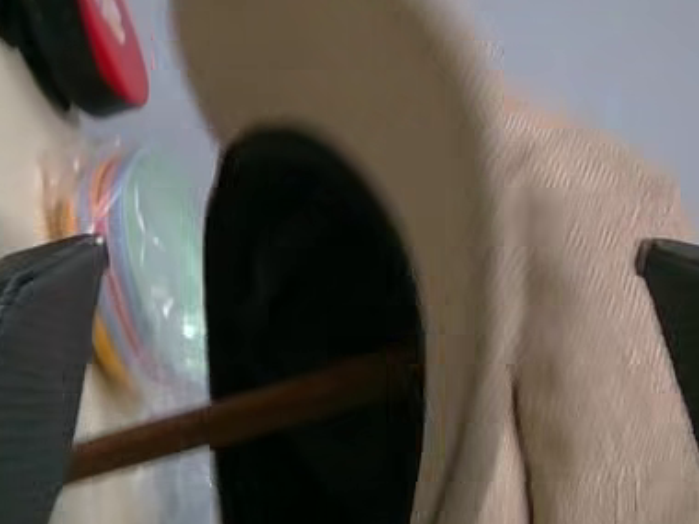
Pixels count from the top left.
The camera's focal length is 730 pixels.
the spot at <2, 361> distance from lens:
0.067 m
the spot at <59, 309> distance from lens:
0.082 m
the spot at <122, 61> distance from lens:
0.554 m
the spot at <37, 523> distance from lens:
0.076 m
the spot at <63, 398> distance from lens:
0.084 m
the spot at <67, 410> distance from lens:
0.085 m
